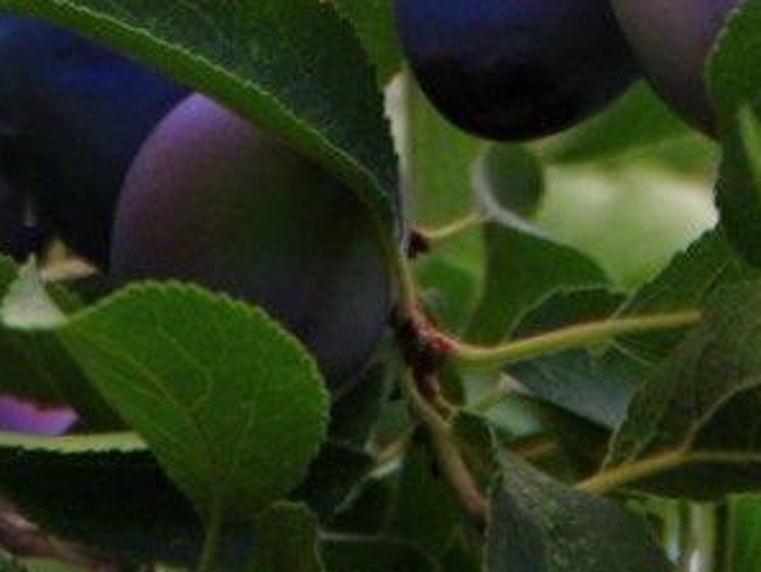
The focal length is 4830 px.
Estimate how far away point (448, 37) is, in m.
0.518
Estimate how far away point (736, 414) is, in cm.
49.8
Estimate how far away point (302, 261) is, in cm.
51.1
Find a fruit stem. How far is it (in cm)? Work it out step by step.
Pixel: (568, 338)
Endpoints: (450, 353), (698, 317)
Apparent size = √((698 - 450)² + (353 - 317)²) = 251 px
Physical size ≈ 2.7 cm
Depth = focal length · physical size / apparent size = 4830 · 2.7 / 251 = 52.0 cm
